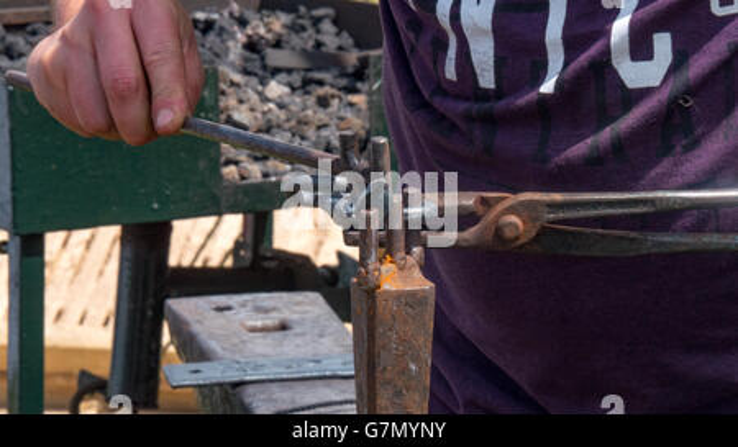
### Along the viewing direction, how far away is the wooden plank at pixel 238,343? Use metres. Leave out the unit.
1.34

